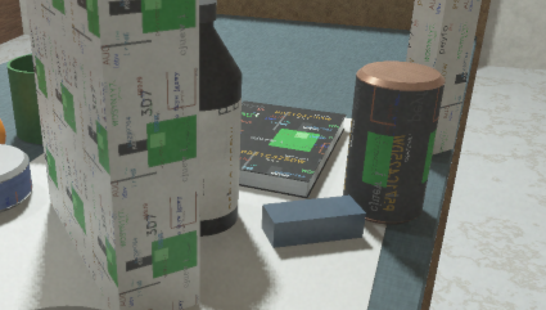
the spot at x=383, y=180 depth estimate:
492 millimeters
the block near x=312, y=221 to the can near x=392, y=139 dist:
88 millimeters
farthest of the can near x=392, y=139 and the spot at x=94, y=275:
The can near x=392, y=139
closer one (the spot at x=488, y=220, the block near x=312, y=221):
The block near x=312, y=221
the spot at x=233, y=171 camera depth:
471 millimeters
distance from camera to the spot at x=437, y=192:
573 millimeters
